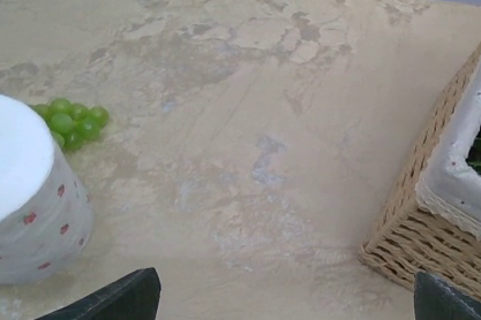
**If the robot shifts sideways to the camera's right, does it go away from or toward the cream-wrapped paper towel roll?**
Away from

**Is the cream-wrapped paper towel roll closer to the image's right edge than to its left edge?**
No

